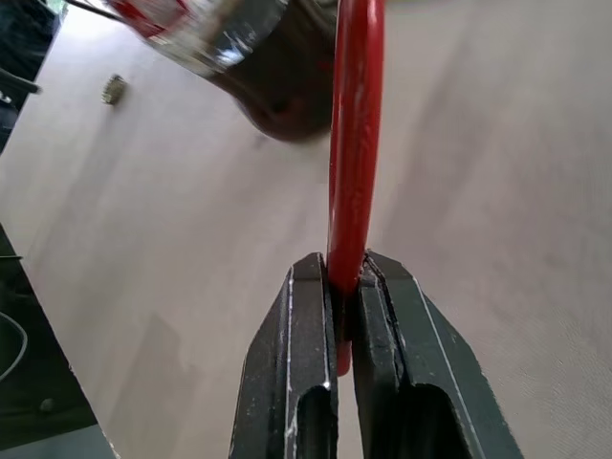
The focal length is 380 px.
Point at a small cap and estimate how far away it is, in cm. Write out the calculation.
Position in the image: (115, 89)
Endpoints: (105, 104), (123, 77)
Size in pixels = sqrt((123 - 105)^2 + (104 - 77)^2) = 32 px
Real size: about 2.9 cm
Distance from the camera = focal length * real size / size in pixels = 380 * 2.9 / 32 = 34.4 cm
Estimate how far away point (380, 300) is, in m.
0.072
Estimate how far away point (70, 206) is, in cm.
32.9
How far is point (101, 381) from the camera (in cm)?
22.0
